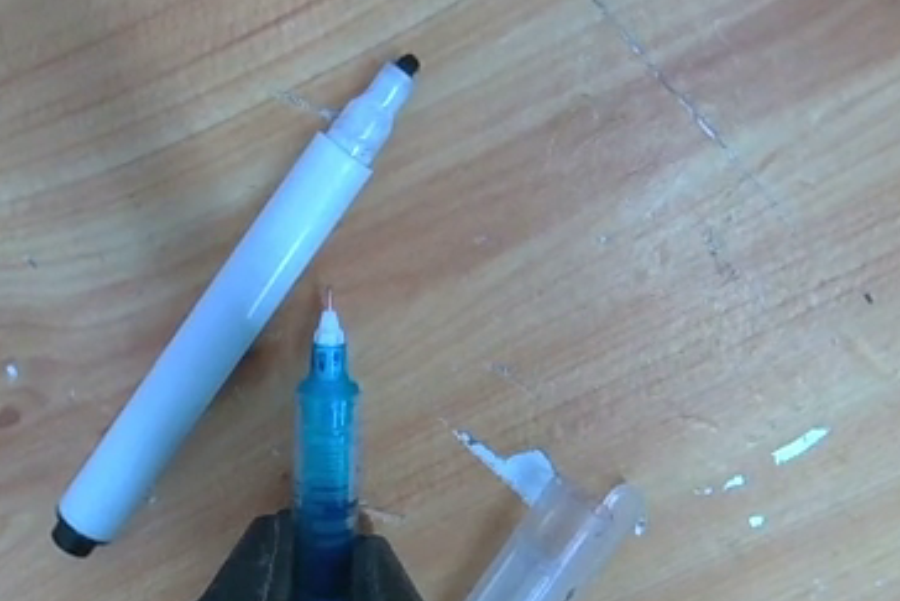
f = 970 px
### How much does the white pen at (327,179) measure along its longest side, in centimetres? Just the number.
8.4

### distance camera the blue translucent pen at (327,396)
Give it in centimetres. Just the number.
13.4

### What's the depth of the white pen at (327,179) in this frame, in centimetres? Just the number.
12.8

